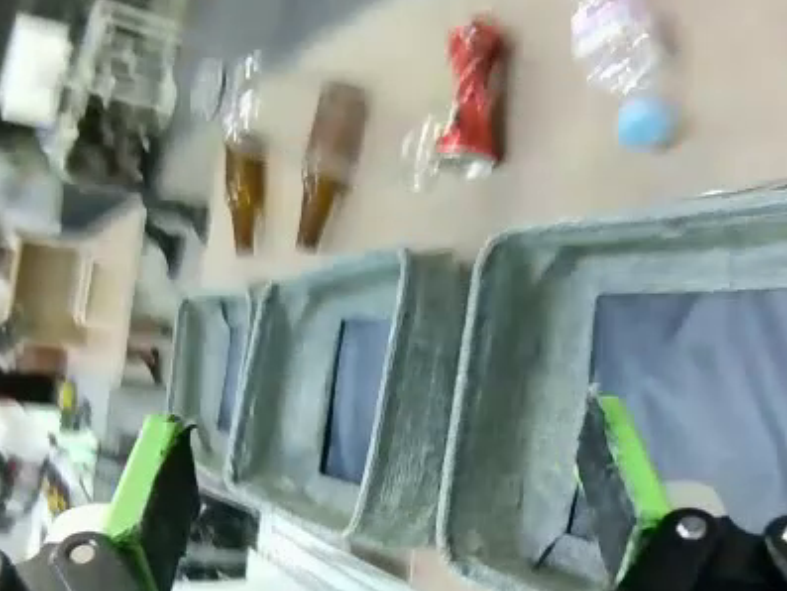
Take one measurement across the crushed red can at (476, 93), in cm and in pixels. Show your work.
Actual size: about 13.9 cm
Edge pixels: (466, 177), (486, 18)
Size in the image = sqrt((486 - 466)^2 + (177 - 18)^2) = 160 px
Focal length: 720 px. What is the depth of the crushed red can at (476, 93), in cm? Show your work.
Distance from the camera = focal length * actual size / size in the image = 720 * 13.9 / 160 = 62.5 cm
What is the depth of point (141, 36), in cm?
485.7
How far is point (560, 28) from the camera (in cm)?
55.9
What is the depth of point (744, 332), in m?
0.360
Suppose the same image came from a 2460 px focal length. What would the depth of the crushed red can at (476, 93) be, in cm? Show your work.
Distance from the camera = focal length * actual size / size in the image = 2460 * 13.9 / 160 = 213.7 cm
